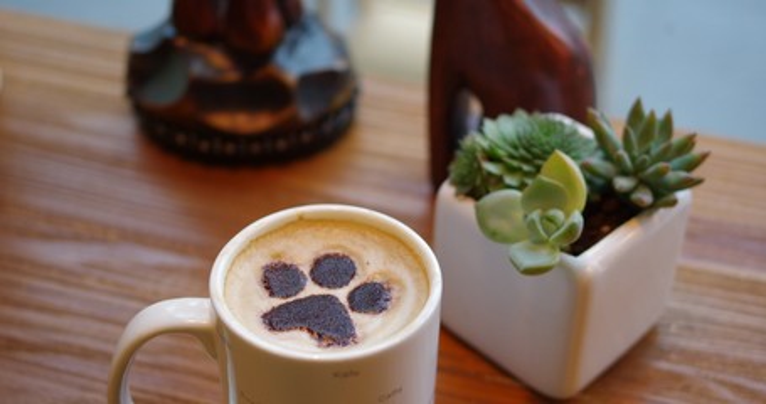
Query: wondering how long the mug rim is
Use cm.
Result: 8.8
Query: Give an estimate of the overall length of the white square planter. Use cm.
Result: 9.4
